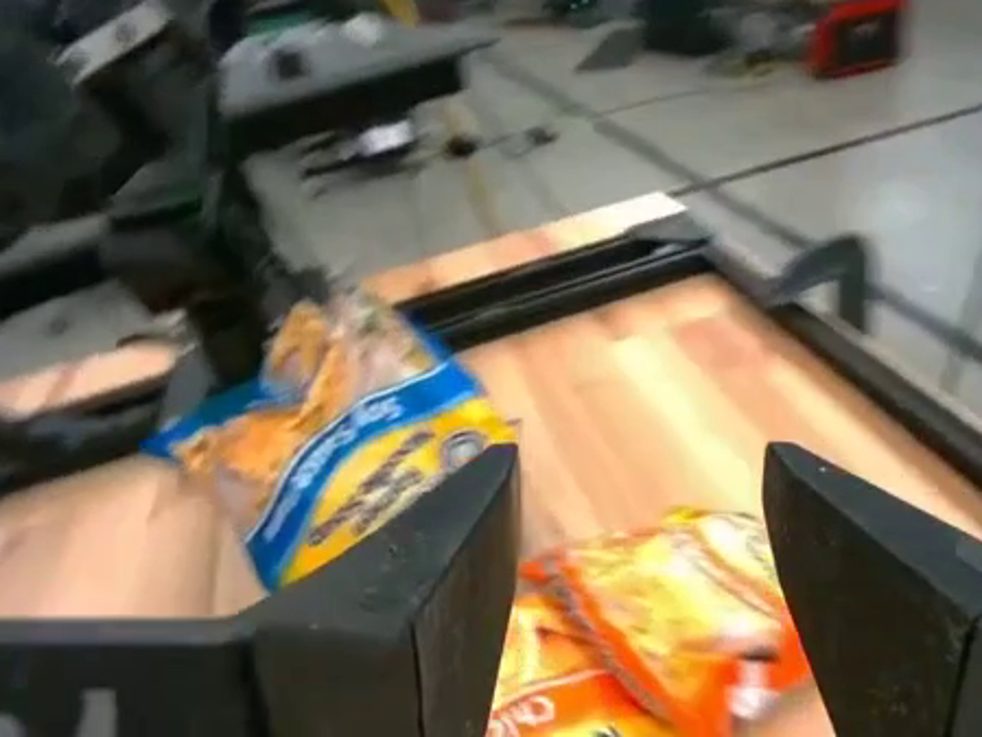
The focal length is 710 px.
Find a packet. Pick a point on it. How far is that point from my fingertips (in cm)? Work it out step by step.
Where the fingertips would meet: pixel (653, 468), depth: about 10.9 cm
Packet: pixel (318, 445), depth: about 30.2 cm
Ahead = object depth - fingertip depth = 30.2 - 10.9 = 19.3 cm
Right of the fingertips: about -12.5 cm
Down from the fingertips: about 2.3 cm
Total distance = sqrt(ahead^2 + right^2 + down^2) = sqrt(19.3^2 + (-12.5)^2 + 2.3^2) = 23.1 cm
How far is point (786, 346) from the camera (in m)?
0.493
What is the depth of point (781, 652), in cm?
27.1
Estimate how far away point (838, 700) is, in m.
0.082
